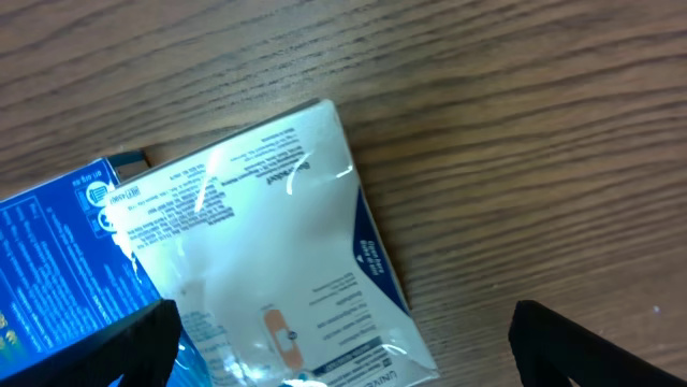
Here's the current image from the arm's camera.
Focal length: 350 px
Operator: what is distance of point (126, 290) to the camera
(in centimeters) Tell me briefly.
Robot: The z-distance from the camera to point (126, 290) is 12.2 centimeters.
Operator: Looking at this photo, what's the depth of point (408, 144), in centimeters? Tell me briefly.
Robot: In camera coordinates, point (408, 144) has a depth of 14.7 centimeters.
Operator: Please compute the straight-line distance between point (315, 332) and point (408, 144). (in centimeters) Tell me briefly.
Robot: Measured point to point, point (315, 332) and point (408, 144) are 8.3 centimeters apart.
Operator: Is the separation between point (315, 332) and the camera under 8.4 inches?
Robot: yes
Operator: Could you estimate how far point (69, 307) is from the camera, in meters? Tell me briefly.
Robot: The z-distance from the camera to point (69, 307) is 0.124 meters.
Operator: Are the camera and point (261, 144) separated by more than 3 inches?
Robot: yes
